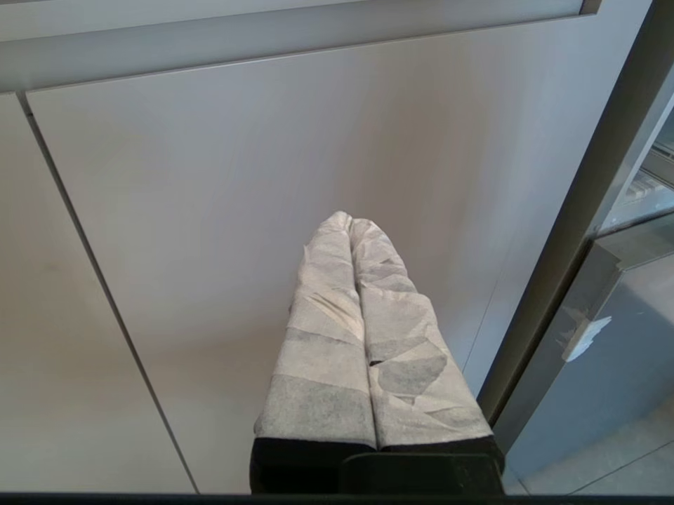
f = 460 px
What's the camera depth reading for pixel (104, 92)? About 25.9 cm.
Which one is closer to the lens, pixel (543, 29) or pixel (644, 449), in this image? Pixel (543, 29).
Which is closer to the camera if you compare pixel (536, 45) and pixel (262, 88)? Pixel (262, 88).
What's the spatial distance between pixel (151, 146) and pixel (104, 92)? About 4.3 cm.
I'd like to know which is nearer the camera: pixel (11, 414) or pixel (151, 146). Pixel (151, 146).
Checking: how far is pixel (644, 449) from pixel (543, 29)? About 120.9 cm.
